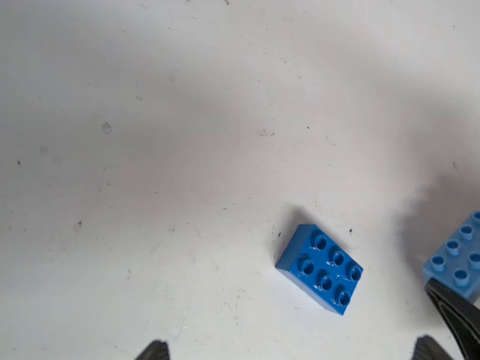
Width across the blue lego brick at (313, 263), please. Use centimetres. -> I'd put it at 3.2cm.
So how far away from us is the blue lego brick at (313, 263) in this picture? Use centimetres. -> Roughly 19.2cm from the viewpoint.
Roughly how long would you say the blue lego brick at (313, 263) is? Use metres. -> Around 0.051m, longest side.
